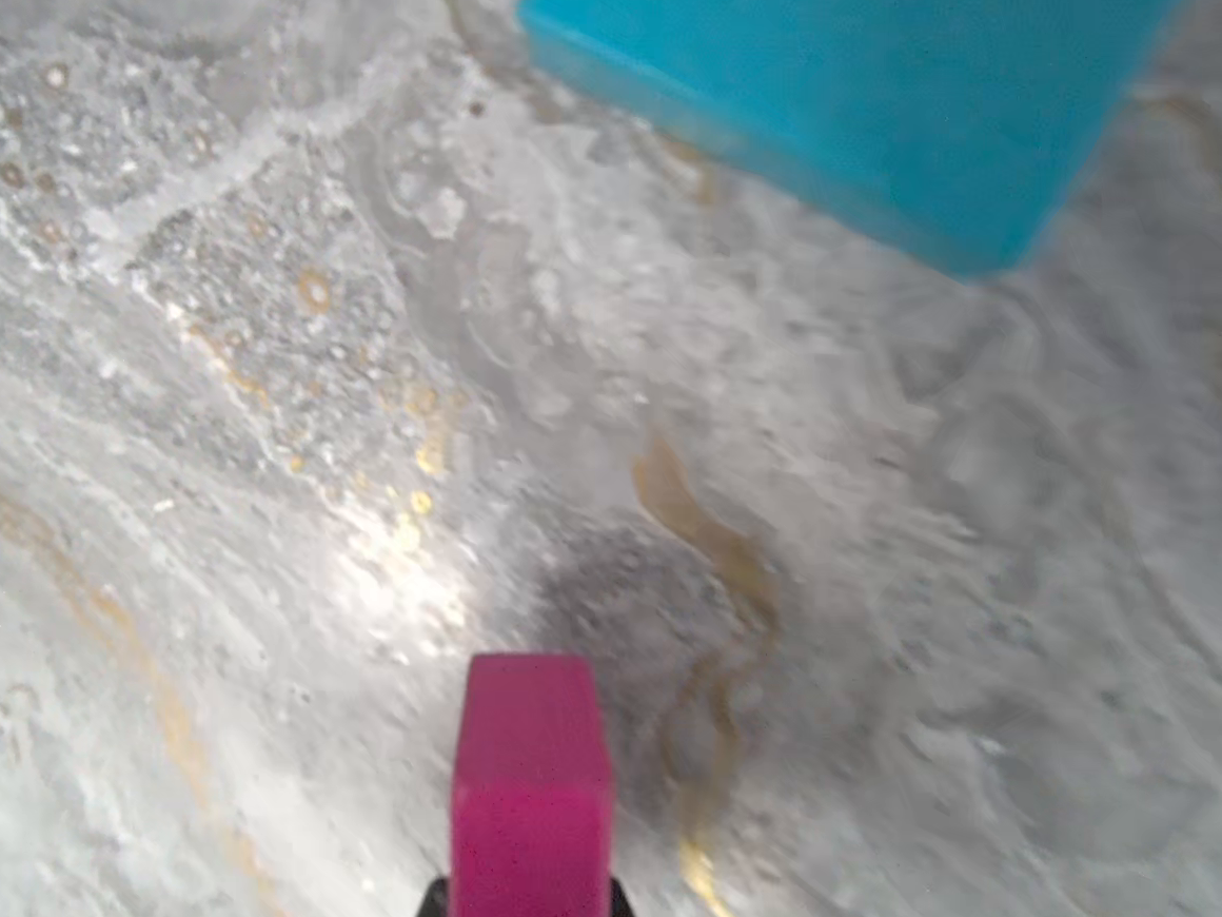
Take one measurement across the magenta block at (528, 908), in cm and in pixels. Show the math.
Actual size ≈ 1.5 cm
Edge pixels: (450, 907), (609, 911)
Apparent size = √((609 - 450)² + (911 - 907)²) = 159 px
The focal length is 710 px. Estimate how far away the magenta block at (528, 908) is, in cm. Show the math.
Distance from the camera = focal length · actual size / apparent size = 710 · 1.5 / 159 = 6.7 cm
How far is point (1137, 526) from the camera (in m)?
0.091
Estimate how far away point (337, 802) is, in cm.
11.7
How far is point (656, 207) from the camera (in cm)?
9.1
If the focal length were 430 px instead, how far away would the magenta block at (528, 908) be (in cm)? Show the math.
Distance from the camera = focal length · actual size / apparent size = 430 · 1.5 / 159 = 4.1 cm
